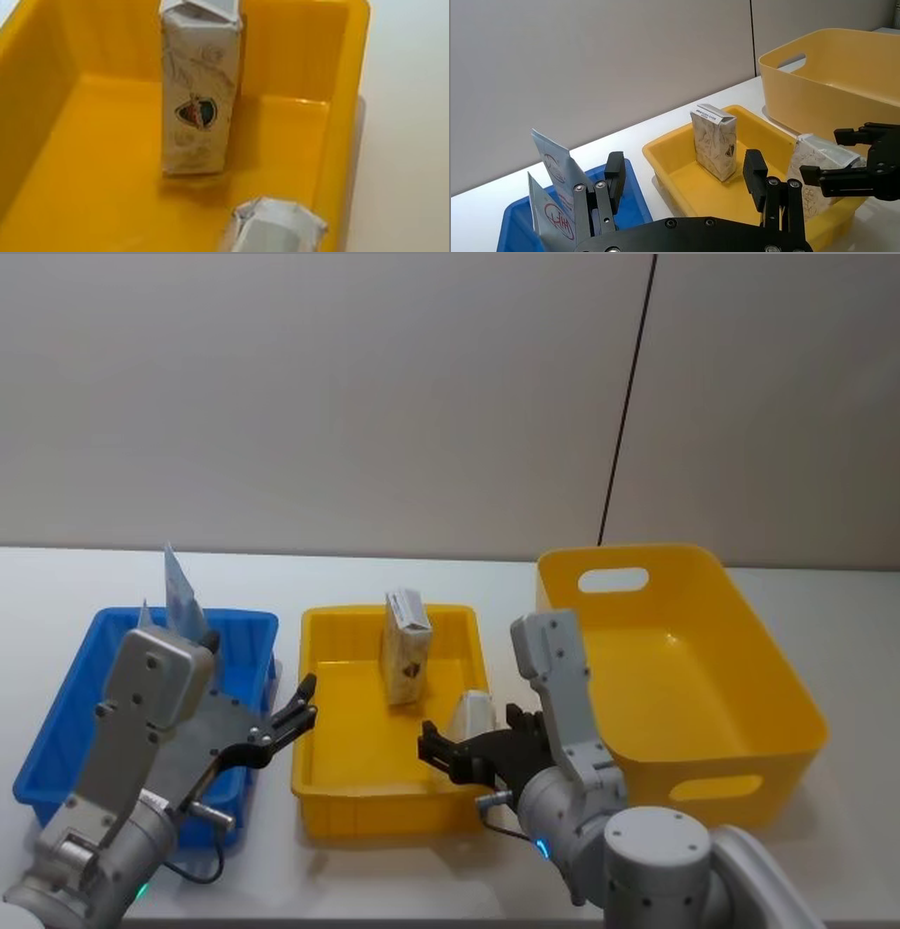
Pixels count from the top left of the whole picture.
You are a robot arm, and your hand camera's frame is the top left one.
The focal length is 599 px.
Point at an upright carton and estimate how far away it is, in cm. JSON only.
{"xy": [200, 70], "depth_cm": 25.3}
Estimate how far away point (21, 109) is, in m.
0.313
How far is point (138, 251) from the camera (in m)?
0.295
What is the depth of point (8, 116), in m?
0.303
